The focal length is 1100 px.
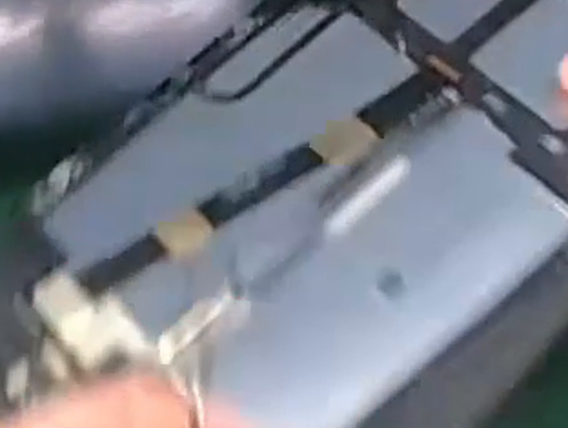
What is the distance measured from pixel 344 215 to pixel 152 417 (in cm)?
12.4

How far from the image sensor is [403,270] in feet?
1.196

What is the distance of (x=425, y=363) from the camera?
349 millimetres

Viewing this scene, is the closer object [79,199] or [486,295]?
[486,295]

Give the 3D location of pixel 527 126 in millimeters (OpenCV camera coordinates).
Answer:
(80, -29, 378)

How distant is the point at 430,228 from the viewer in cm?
37.0

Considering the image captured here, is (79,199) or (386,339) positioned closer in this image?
(386,339)

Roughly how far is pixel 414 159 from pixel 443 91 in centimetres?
2.5

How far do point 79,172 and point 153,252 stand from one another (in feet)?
0.147

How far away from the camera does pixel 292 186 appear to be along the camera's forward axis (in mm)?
387

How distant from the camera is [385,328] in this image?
0.356 m

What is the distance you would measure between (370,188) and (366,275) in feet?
0.107

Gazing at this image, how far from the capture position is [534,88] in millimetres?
384

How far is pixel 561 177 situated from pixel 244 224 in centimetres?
10.5

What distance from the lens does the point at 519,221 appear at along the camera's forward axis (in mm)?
362

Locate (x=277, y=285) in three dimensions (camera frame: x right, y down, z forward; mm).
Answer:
(-2, 24, 371)

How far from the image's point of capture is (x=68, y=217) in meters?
0.397

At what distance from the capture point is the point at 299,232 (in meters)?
0.379

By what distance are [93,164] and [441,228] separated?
0.426ft

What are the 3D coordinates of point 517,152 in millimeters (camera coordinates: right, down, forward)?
(76, -20, 374)
